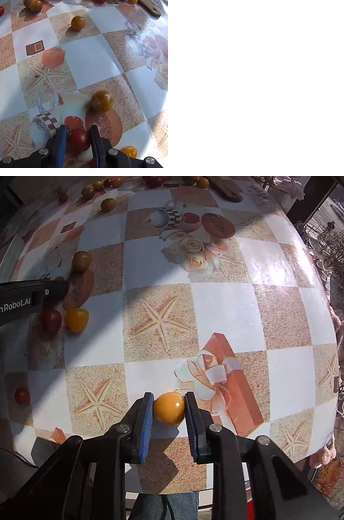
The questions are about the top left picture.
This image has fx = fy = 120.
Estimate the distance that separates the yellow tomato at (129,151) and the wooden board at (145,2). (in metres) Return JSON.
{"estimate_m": 0.29}
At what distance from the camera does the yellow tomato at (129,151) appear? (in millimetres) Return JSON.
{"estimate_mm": 111}
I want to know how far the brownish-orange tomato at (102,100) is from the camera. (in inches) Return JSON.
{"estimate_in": 5}
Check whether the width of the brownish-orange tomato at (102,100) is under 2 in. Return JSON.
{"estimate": true}
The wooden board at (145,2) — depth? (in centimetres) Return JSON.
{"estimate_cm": 18}
